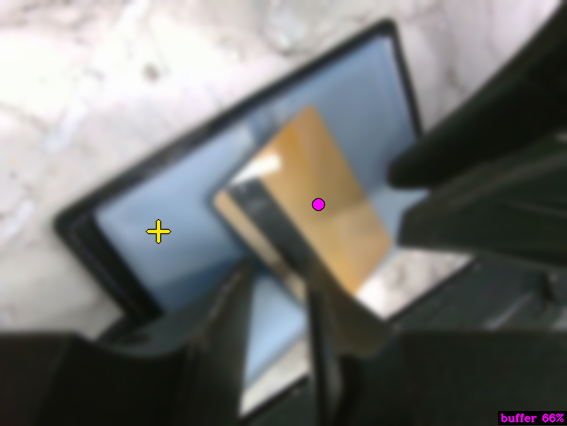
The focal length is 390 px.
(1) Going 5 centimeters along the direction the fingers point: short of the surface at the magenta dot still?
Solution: nope
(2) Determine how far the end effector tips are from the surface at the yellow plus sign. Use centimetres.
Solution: about 4.7 centimeters
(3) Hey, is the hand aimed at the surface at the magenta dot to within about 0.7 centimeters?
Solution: nope
